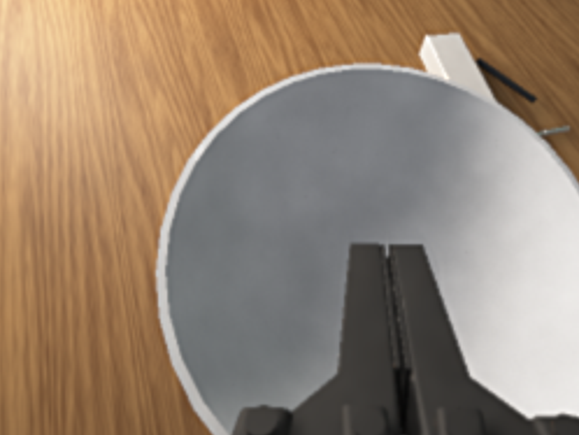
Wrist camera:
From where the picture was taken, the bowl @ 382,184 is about 0.229 metres away.
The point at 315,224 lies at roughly 0.224 metres from the camera.
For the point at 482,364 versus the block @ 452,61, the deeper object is the block @ 452,61.
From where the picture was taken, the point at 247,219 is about 0.206 metres away.
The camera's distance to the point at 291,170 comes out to 0.218 metres.
